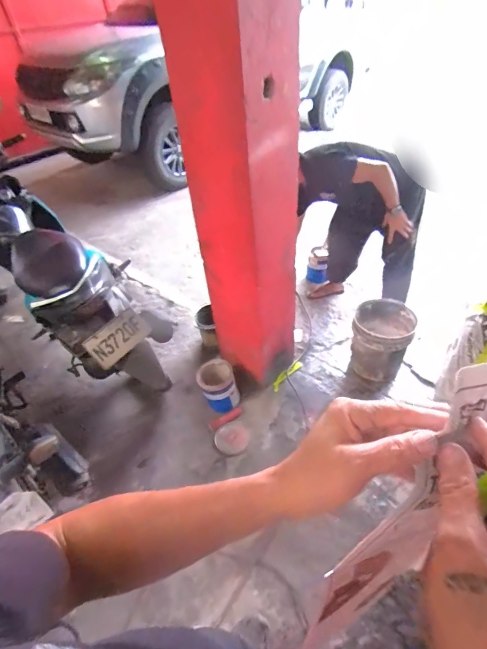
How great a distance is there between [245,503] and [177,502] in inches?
2.91

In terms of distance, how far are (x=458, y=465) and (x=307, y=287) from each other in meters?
2.048

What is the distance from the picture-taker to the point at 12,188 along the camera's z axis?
1.736 meters

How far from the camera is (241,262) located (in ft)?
4.800

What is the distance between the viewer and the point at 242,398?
5.416 feet

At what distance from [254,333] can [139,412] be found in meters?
0.654

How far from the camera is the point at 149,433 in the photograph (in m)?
1.628

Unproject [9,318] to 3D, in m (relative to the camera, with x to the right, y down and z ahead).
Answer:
(-1.379, -0.036, 2.121)

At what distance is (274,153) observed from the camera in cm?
109.3

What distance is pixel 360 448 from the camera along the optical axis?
27.5 cm

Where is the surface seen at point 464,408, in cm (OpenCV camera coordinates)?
(17.0, 6.4, 27.7)

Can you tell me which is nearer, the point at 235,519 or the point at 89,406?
the point at 235,519

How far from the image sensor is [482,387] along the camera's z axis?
0.286 meters

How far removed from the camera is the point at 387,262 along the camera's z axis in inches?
71.27

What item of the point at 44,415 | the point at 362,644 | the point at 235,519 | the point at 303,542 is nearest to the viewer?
the point at 235,519

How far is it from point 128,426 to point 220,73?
4.899ft

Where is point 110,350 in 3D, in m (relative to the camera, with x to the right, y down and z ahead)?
(-0.498, 0.097, 1.353)

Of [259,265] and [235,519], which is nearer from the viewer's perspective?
[235,519]

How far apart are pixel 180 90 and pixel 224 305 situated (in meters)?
0.827

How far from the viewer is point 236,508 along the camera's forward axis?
315 mm

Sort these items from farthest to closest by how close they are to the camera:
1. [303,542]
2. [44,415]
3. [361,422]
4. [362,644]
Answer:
1. [44,415]
2. [303,542]
3. [362,644]
4. [361,422]

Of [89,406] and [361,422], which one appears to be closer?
[361,422]

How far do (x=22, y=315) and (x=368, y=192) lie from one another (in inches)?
81.10
